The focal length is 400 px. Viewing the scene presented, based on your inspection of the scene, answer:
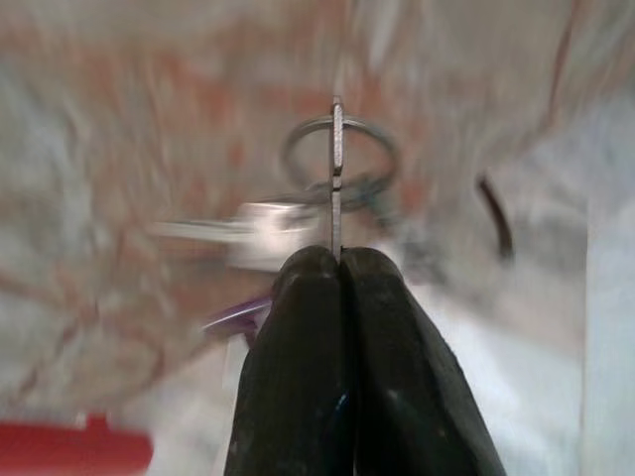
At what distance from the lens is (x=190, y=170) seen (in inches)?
12.56

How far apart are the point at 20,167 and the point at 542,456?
2.432 ft

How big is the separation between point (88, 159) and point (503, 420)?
0.678 m

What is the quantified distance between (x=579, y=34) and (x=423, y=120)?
183mm

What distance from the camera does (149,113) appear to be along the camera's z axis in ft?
0.888

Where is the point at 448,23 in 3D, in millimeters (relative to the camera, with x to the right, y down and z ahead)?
(106, -168, 324)

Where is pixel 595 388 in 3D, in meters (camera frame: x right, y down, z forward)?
(0.432, 0.245, 0.620)

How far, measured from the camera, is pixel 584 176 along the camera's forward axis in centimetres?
80.4

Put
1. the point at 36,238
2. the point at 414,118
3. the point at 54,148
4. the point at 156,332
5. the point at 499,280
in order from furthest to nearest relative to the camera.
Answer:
the point at 499,280 → the point at 156,332 → the point at 414,118 → the point at 36,238 → the point at 54,148

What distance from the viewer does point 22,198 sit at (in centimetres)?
27.7

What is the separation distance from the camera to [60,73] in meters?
0.231

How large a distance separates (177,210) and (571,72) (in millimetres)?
443

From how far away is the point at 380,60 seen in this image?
32.2 centimetres

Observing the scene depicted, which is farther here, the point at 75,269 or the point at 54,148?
the point at 75,269

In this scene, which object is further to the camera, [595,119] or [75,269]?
[595,119]

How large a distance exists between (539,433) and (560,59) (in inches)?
21.15

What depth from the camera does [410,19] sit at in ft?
1.003

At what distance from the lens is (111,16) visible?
22.1 centimetres

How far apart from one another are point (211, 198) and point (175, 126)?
7.9 centimetres

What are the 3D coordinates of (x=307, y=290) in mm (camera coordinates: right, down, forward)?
(-2, 10, 71)

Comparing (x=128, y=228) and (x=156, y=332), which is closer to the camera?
(x=128, y=228)

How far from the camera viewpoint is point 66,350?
425mm

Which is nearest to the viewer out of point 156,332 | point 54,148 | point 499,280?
point 54,148
